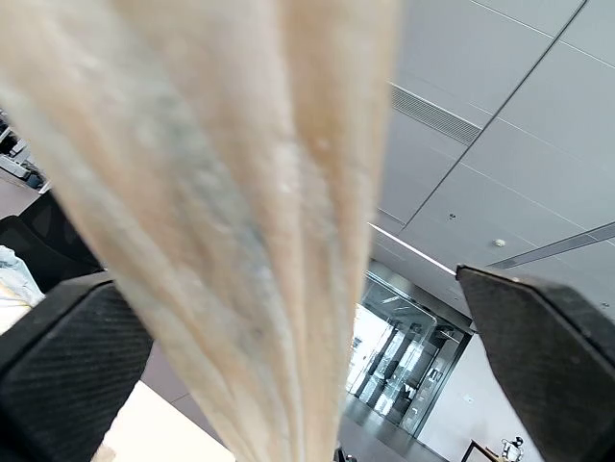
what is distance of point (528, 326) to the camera 2.5in
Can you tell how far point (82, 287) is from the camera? 2.5in
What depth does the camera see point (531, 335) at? 2.4in
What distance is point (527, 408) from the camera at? 2.4in
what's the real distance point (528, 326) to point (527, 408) 0.7in
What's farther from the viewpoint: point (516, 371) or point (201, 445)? Point (201, 445)
